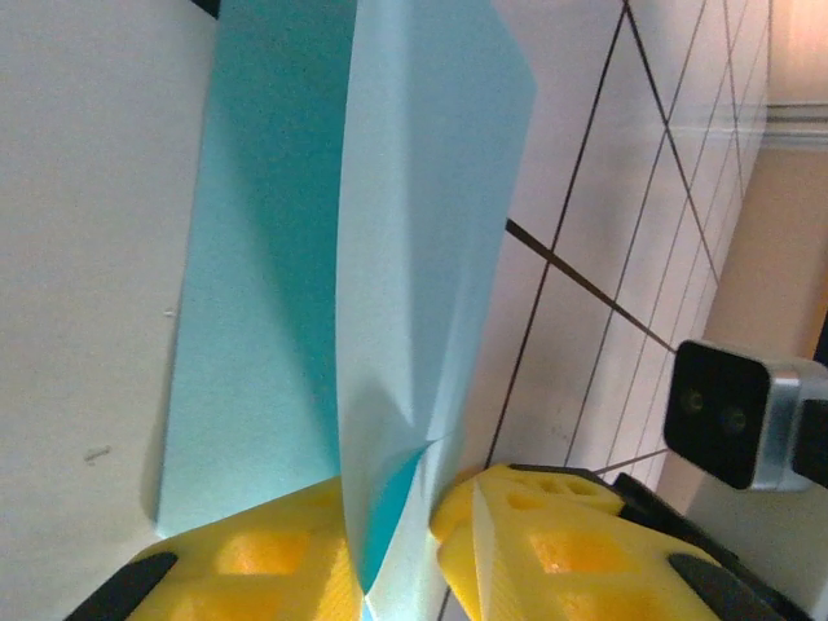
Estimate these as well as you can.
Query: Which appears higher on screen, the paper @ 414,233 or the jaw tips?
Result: the paper @ 414,233
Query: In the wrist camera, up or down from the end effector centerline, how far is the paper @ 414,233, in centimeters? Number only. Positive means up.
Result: 3.5
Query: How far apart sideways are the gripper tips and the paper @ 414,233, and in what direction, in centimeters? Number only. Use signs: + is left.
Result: 0.1
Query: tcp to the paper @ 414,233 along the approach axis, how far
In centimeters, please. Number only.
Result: 4.8
